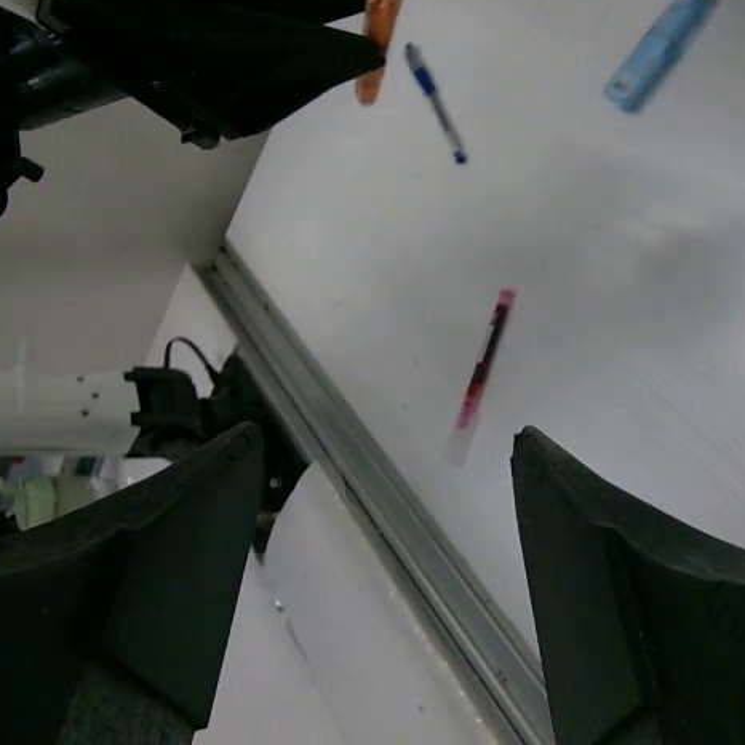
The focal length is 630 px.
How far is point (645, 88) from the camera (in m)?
0.410
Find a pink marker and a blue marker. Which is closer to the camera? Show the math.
Pink marker: at (466, 424), depth ≈ 49.1 cm
Blue marker: at (413, 53), depth ≈ 58.5 cm
Depths: 49.1 < 58.5
Closer: pink marker
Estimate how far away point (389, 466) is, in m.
0.548
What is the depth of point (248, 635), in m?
0.664
